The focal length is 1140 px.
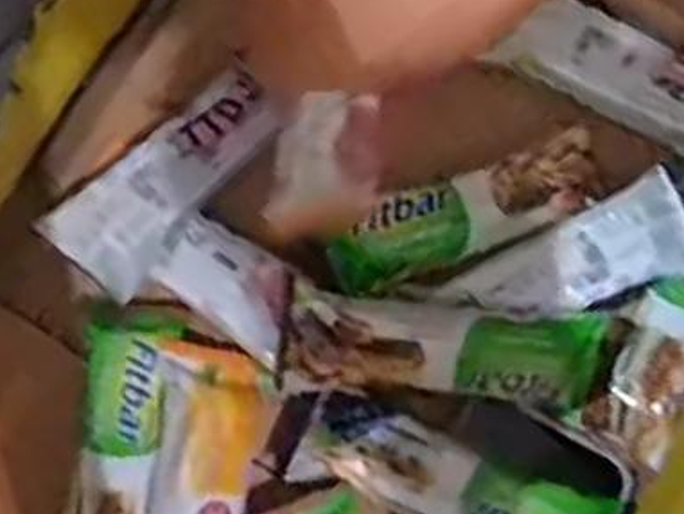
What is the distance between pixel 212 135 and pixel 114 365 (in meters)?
0.10

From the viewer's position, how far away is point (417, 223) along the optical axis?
469 millimetres

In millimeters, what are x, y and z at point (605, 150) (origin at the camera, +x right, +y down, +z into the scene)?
(114, -46, 501)

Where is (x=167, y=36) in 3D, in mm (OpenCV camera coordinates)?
(-76, -96, 491)

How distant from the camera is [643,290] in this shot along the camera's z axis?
47.0 cm

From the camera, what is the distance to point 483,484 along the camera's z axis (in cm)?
44.6

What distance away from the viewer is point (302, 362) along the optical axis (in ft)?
1.49

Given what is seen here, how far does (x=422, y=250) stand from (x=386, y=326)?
4.2 cm

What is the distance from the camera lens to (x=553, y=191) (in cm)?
47.6

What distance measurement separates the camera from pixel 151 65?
0.49m

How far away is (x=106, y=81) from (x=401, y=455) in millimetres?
204

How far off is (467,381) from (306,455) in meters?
0.07

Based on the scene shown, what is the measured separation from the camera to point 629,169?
50.1 cm

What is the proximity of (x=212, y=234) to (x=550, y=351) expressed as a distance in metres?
0.15

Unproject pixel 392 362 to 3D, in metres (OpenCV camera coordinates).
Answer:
(0.019, 0.041, 0.447)

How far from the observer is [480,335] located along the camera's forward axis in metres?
0.45

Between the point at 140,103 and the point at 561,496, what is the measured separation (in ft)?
0.79

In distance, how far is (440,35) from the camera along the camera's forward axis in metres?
0.32
